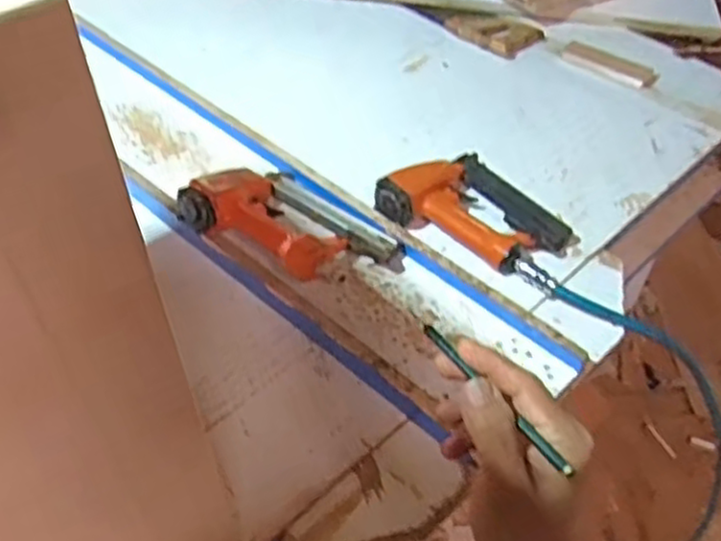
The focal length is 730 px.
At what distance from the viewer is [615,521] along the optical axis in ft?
4.625

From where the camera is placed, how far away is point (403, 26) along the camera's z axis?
48.14 inches

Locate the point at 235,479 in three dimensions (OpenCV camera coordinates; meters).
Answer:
(-0.125, 0.210, 0.721)

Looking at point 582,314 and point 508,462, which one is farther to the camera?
point 582,314

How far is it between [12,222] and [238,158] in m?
0.714

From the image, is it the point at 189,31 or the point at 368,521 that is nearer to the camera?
the point at 368,521

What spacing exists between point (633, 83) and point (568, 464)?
89.5 centimetres

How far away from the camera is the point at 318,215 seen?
92.7 centimetres

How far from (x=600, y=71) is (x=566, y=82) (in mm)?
66

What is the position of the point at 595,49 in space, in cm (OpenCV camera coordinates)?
(38.1, -35.4, 122.2)

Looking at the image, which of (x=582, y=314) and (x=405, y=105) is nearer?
(x=582, y=314)

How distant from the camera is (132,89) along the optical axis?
1126 mm

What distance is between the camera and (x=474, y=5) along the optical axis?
127.6 centimetres

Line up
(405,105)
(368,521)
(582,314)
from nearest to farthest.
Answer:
(368,521) → (582,314) → (405,105)

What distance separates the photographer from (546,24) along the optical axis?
125.8cm

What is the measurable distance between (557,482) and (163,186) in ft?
2.412

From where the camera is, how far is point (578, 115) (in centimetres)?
111.4

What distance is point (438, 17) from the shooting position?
1274mm

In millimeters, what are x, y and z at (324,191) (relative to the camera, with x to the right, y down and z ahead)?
(-46, -100, 955)

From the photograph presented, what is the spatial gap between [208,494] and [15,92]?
1.124 feet

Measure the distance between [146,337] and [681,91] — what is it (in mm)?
1085

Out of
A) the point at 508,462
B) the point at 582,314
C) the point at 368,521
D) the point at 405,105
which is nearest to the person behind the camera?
the point at 508,462

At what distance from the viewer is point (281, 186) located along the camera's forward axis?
3.124ft
